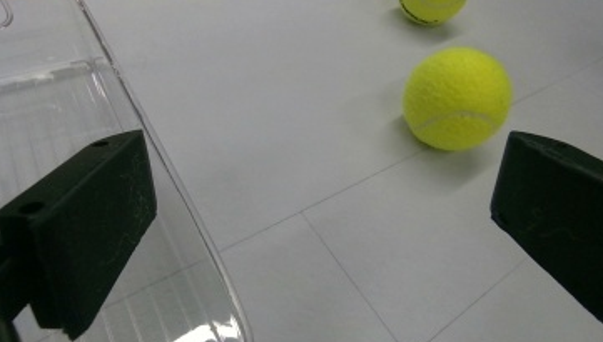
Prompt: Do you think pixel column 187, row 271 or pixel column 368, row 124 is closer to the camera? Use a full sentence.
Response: Between pixel column 368, row 124 and pixel column 187, row 271, the nearer to the camera turns out to be pixel column 187, row 271.

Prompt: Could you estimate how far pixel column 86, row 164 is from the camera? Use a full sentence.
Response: The distance from the camera to pixel column 86, row 164 comes out to 7.2 cm.

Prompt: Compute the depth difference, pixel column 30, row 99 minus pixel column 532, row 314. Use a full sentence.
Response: From the camera, pixel column 30, row 99 is more distant than pixel column 532, row 314 by 5.1 cm.

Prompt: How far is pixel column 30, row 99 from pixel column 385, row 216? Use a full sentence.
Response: Taking depth into account, pixel column 30, row 99 and pixel column 385, row 216 are 24.1 cm apart.

